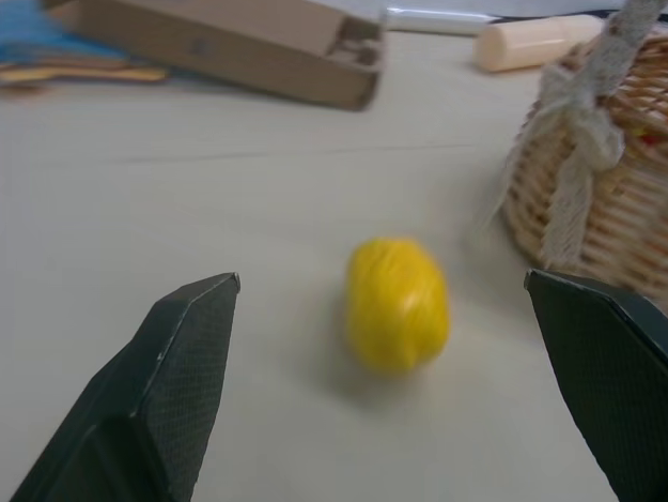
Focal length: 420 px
depth of point [632, 313] ... 6.7 cm
depth of point [621, 397] ... 6.8 cm
depth of point [622, 146] ... 19.7 cm
depth of point [431, 265] ... 18.9 cm
depth of point [608, 124] ... 20.1 cm
depth of point [372, 260] ... 18.9 cm
